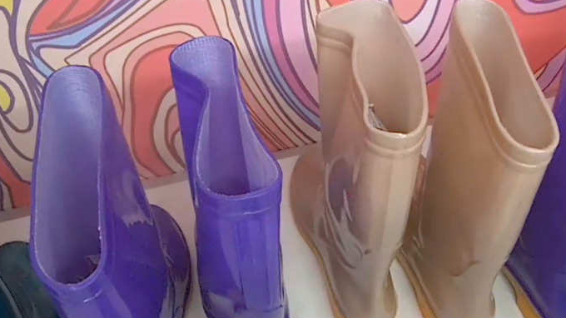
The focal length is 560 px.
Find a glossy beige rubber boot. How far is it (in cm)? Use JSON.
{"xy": [353, 179], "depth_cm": 39.4}
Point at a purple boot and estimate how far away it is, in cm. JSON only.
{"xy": [109, 249], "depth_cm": 28.1}
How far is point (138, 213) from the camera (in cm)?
37.0
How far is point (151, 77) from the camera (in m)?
0.645
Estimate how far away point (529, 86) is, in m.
0.366
